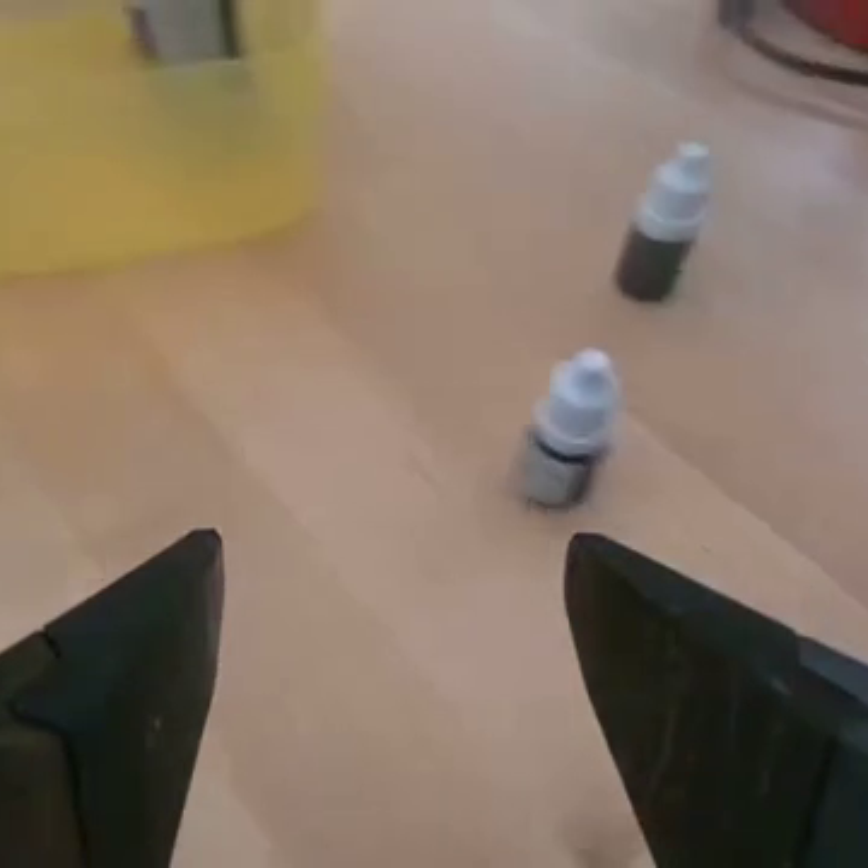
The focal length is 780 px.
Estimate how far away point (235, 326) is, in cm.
24.3
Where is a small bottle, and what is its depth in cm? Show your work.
Location: (671, 213)
Endpoints: (637, 297), (700, 146)
Apparent size = sqrt((700 - 637)**2 + (297 - 146)**2) = 164 px
Actual size ~ 4.7 cm
Distance from the camera = focal length * actual size / apparent size = 780 * 4.7 / 164 = 22.4 cm
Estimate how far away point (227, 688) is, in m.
0.176
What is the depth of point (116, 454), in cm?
21.6
